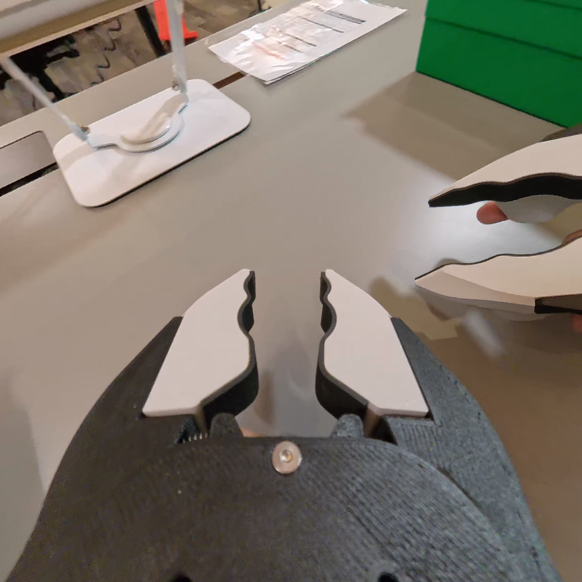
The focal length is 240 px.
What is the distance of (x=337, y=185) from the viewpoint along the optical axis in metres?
0.24

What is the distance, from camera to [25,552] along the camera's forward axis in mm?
41

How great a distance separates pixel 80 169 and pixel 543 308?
0.43 m

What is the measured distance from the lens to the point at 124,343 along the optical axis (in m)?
0.19

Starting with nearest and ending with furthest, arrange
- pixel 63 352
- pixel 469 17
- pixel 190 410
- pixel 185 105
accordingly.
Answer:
pixel 190 410
pixel 63 352
pixel 469 17
pixel 185 105

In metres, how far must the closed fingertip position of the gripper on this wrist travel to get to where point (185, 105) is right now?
0.34

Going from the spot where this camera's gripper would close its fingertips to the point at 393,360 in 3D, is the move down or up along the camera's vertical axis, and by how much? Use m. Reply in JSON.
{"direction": "down", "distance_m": 0.031}

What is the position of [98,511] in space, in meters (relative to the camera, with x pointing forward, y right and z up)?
(0.043, -0.034, -0.039)

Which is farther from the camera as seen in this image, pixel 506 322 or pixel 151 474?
pixel 506 322

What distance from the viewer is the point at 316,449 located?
0.168 ft

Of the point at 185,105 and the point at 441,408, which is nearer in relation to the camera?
the point at 441,408

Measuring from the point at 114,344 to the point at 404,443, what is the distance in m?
0.21

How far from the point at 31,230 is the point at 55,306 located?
11.3 centimetres

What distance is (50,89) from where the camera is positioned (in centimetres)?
139.6

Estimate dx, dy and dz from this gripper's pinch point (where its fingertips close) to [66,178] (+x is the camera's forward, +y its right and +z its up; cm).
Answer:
(14.2, -26.1, 12.3)

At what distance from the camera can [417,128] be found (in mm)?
271

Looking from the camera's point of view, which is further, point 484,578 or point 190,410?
point 190,410

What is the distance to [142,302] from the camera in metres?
0.21

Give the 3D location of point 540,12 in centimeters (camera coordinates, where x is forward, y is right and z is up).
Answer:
(21.1, 21.6, 24.1)

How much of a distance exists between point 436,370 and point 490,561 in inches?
1.63

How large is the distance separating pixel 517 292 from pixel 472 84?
0.31 meters

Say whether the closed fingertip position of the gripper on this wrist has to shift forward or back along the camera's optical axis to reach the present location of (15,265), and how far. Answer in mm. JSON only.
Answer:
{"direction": "forward", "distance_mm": 94}

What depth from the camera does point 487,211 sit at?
17.6cm

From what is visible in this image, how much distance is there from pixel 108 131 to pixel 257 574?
44.4 cm

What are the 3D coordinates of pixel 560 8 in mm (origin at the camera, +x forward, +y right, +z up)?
(202, 223, 234)

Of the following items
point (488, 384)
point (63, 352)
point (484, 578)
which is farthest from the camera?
point (63, 352)

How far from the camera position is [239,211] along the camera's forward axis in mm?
242
